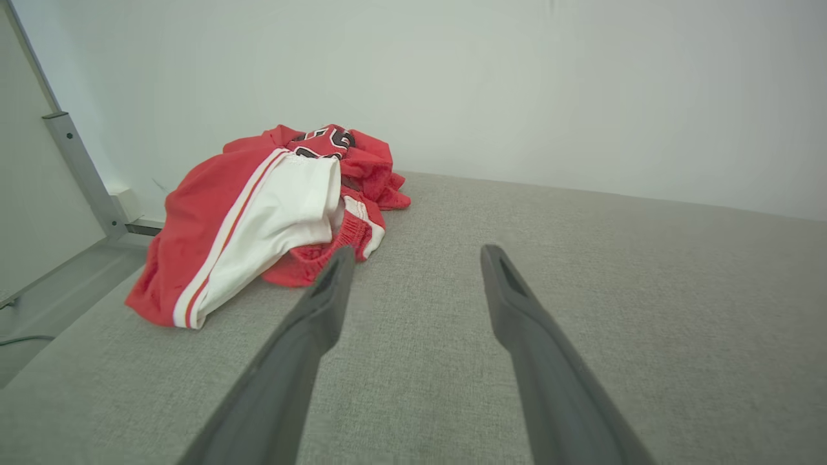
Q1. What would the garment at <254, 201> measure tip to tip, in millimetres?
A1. close to 186 mm

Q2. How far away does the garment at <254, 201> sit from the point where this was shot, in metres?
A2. 0.250 m, roughly.

